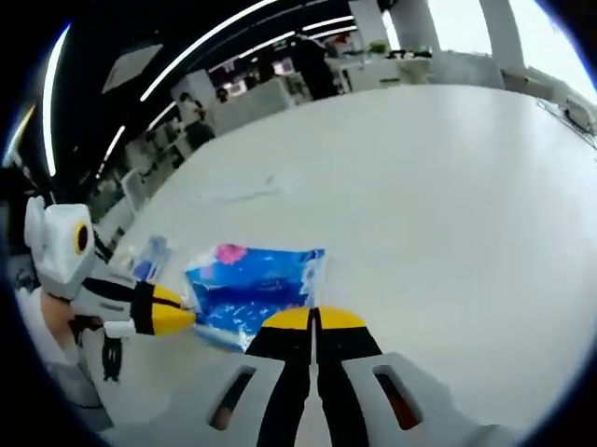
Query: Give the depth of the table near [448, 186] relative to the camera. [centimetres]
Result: Around 19.4 centimetres.
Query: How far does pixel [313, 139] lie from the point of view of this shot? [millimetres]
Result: 407 millimetres from the camera.
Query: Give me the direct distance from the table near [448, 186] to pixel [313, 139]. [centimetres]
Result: Around 29.7 centimetres.
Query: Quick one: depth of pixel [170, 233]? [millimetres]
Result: 353 millimetres or so.
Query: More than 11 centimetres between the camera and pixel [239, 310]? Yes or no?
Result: Yes.
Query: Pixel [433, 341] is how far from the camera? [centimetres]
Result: I'd estimate 10.1 centimetres.
